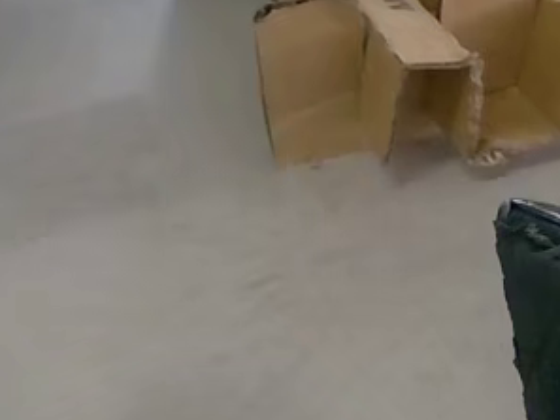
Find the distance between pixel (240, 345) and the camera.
Somewhere near 0.16 meters.
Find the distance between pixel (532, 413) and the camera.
Somewhere near 0.10 meters.
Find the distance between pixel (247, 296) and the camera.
Somewhere near 0.16 meters.
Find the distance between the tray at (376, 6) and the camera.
Somewhere near 0.19 meters.
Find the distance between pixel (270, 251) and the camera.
Somewhere near 0.17 meters.
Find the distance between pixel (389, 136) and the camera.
Somewhere near 0.19 meters.
